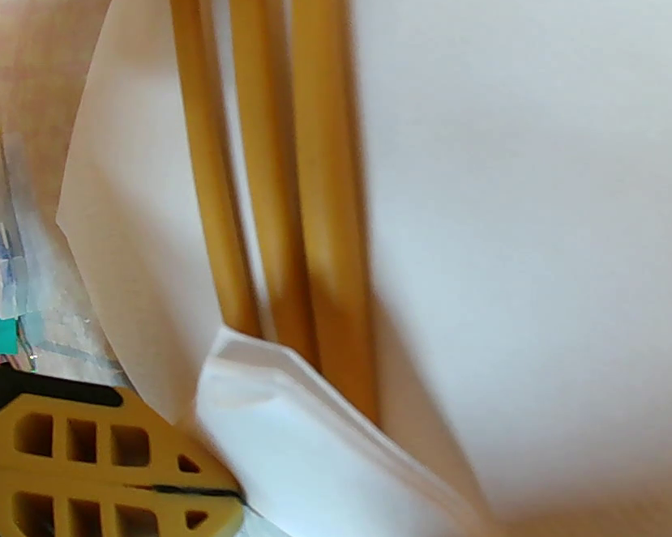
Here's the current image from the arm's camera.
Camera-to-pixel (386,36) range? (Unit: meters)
0.08 meters.

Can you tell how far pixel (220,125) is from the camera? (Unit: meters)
0.11 meters.

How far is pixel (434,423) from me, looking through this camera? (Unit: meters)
0.08 meters.

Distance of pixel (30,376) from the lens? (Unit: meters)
0.11 meters.

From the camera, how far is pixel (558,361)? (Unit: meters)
0.06 meters.

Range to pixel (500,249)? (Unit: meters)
0.07 meters.

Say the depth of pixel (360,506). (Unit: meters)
0.09 meters.

